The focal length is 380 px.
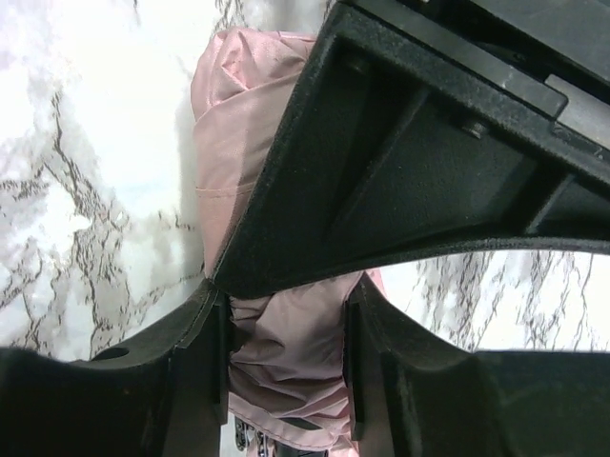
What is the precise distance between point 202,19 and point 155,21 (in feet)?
0.053

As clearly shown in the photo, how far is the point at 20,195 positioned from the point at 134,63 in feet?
0.200

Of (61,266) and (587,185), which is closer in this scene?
(587,185)

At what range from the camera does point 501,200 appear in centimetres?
8.7

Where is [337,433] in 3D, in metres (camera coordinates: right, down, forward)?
(0.011, 0.071, 0.130)

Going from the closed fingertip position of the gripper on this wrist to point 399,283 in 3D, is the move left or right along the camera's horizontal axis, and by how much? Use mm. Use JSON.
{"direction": "right", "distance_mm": 51}

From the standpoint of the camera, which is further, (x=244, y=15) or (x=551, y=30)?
(x=244, y=15)

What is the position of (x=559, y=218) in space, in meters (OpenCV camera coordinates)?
(0.059, -0.003, 0.086)

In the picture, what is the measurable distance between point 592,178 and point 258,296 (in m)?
0.087

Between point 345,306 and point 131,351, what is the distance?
6.1cm

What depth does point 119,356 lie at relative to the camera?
0.223ft

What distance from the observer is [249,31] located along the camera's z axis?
110 mm

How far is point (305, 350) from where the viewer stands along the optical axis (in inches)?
4.59

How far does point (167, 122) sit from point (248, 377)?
9.5cm

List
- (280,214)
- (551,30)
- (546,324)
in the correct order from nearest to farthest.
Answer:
(551,30) → (280,214) → (546,324)

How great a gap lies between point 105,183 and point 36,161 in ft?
0.073

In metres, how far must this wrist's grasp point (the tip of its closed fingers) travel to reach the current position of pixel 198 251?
0.040

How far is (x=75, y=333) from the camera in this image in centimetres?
14.3

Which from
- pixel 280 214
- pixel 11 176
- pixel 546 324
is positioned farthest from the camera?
pixel 546 324

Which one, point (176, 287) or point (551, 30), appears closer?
point (551, 30)

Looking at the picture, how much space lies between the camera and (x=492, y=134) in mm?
79

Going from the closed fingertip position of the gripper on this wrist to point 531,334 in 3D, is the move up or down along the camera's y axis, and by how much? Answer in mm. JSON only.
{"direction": "down", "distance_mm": 43}

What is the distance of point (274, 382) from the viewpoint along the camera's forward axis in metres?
0.119

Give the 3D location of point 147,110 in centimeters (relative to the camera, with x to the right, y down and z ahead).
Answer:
(-5.8, -4.3, 13.5)

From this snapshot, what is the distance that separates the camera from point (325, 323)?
0.380ft

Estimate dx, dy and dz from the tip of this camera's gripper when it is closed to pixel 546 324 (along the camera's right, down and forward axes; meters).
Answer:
(0.151, 0.037, 0.075)

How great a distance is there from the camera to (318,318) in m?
0.115
